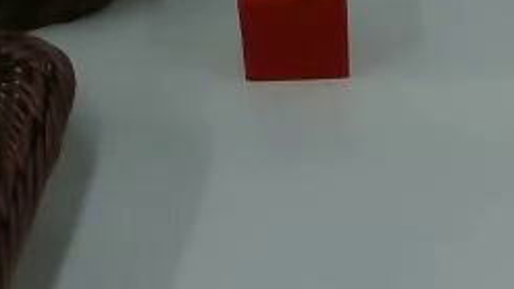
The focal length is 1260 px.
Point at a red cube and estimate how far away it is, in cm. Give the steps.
Location: (294, 3)
Edges: (238, 4), (348, 4)
Apparent size = 348 - 238 = 110 px
Real size ≈ 4.8 cm
Depth = focal length * real size / apparent size = 1260 * 4.8 / 110 = 55.0 cm
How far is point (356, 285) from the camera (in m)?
0.510
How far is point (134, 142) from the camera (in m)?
0.572
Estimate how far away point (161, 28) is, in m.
0.622
